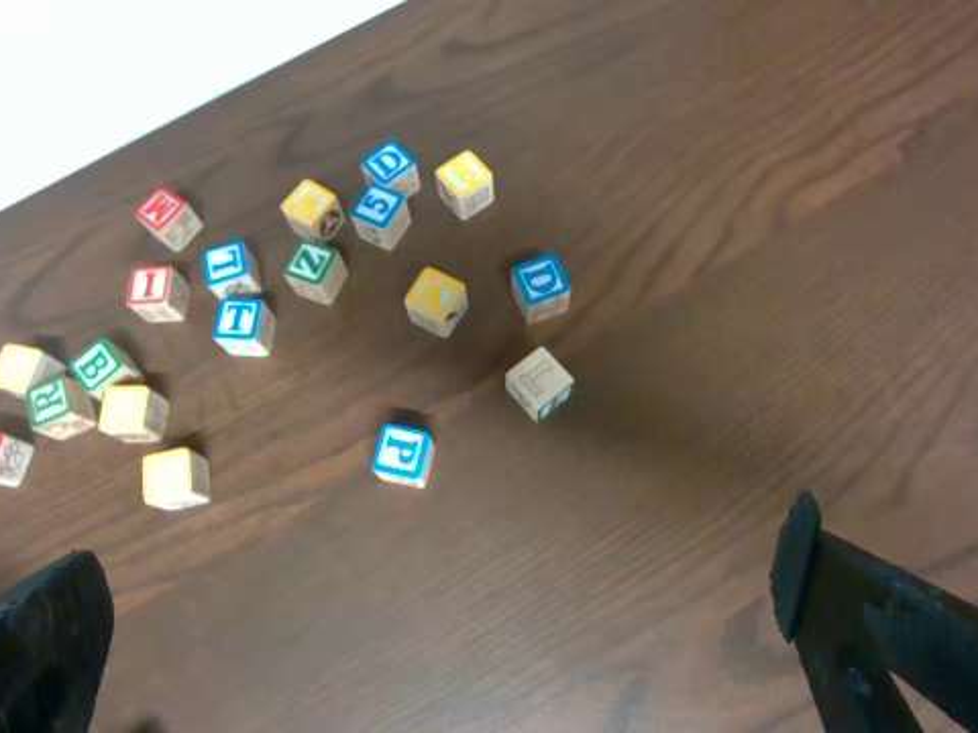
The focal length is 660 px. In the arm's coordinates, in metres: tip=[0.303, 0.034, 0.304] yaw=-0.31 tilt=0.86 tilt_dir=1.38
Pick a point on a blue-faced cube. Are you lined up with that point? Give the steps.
Blue-faced cube: pixel (406, 446)
Spot straight below the gripper: (509, 645)
Error right in the picture ≈ -0.055 m
Error up in the picture ≈ 0.108 m
Picture right, in the arm's axes = (cos(yaw), sin(yaw)) = (cos(-0.31), sin(-0.31)) = (0.952, -0.305)
Picture up, in the arm's axes = (-sin(yaw), cos(yaw)) = (0.305, 0.952)
Move = error right × picture right + error up × picture up = -0.055 × (0.952, -0.305) + 0.108 × (0.305, 0.952) = (-0.019, 0.120) m
Goal = tip + move = (0.303, 0.034) + (-0.019, 0.120) = (0.284, 0.154) m
Distance to move = √((-0.019)² + 0.120²) = 0.121 m
Lined up (within 0.02 m)? 0.121 ≥ 0.02, so no
